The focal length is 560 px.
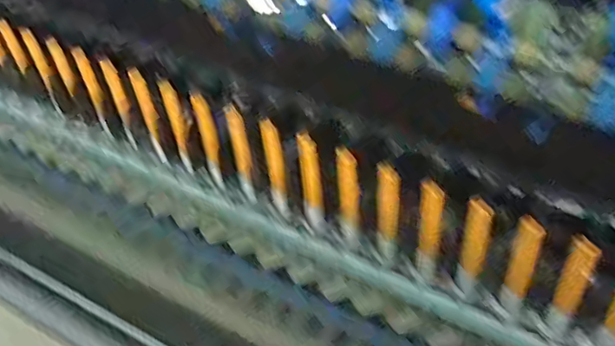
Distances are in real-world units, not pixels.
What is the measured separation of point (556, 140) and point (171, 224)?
0.771 metres

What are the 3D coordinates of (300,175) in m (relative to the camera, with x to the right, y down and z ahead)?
(-0.008, 0.005, 0.899)

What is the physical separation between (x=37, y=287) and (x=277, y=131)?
3.903ft

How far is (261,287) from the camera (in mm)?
1084

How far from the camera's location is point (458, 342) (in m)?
0.846

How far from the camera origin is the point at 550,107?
621 millimetres

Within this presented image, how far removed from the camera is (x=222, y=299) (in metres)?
1.221

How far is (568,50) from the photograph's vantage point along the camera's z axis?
2.001 feet

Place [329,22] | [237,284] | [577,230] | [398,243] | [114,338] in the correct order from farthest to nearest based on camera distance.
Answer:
[114,338], [237,284], [398,243], [329,22], [577,230]

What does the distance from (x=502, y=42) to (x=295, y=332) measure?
0.728m

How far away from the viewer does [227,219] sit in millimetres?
1056

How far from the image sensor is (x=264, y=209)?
0.969m

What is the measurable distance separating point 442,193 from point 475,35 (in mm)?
205

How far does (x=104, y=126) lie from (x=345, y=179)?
1.777 feet

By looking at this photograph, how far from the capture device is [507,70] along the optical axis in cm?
63.0

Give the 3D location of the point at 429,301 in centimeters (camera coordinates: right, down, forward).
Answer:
(18.4, 19.3, 81.6)

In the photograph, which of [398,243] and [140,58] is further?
[140,58]

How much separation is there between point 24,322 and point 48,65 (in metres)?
0.922

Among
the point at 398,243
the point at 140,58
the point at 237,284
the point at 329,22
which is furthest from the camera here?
the point at 237,284

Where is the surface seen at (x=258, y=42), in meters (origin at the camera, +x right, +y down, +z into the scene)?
(-0.069, -0.191, 0.851)

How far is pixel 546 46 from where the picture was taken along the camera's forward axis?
61.4 centimetres

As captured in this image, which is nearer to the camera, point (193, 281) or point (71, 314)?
point (193, 281)

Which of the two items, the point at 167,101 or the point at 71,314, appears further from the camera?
the point at 71,314
